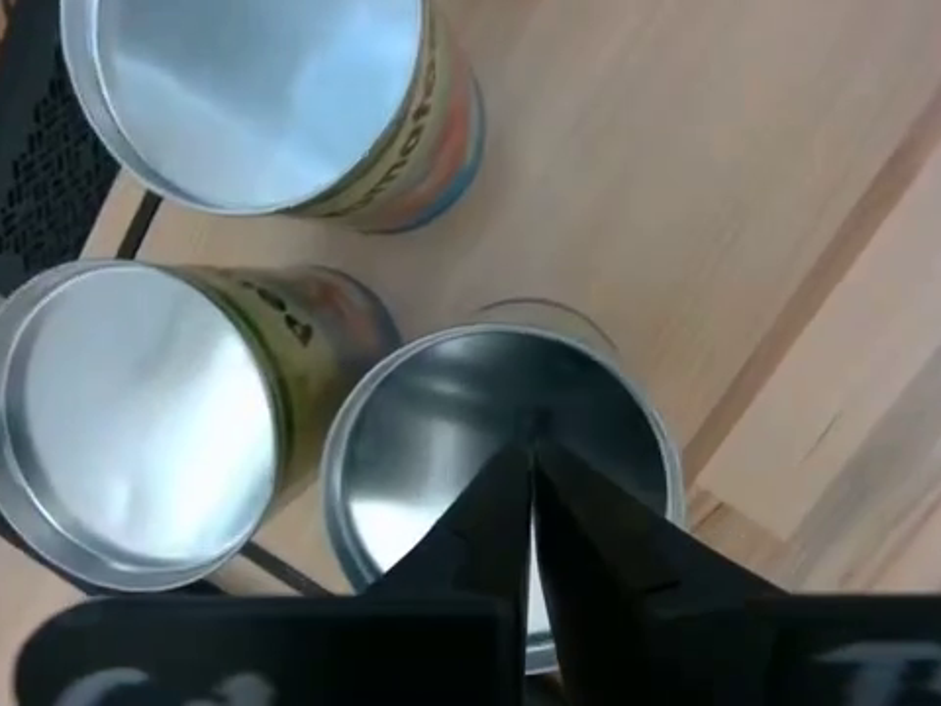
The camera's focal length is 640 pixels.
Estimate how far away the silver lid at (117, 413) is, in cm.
13.2
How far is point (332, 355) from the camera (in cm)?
16.2
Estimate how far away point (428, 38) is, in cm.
11.6
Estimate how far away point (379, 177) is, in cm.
13.0
